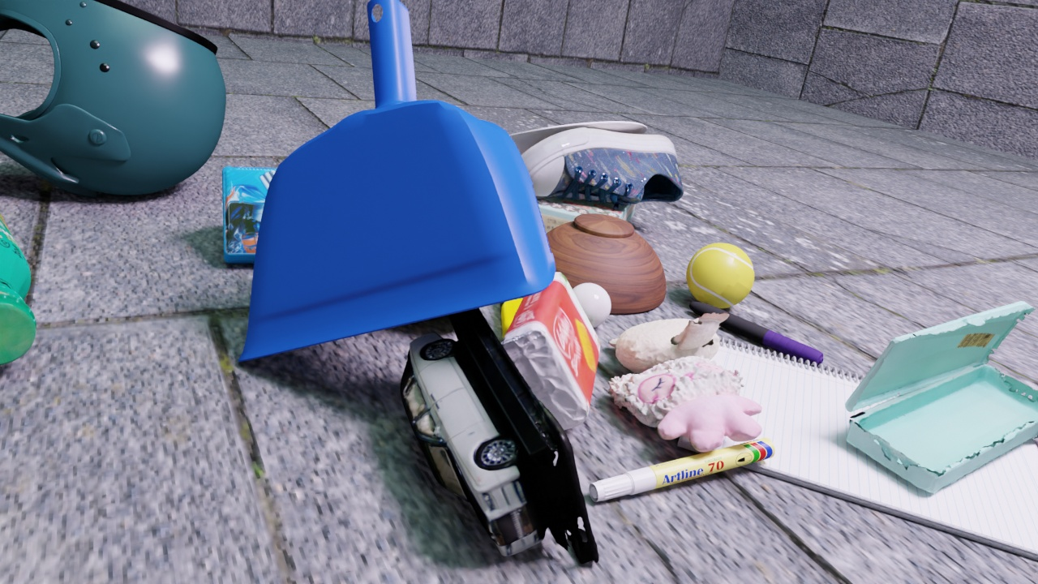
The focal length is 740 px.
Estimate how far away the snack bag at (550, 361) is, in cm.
53.4
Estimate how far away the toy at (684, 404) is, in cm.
50.8
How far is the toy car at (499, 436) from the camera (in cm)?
44.0
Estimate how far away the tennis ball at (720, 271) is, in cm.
73.8
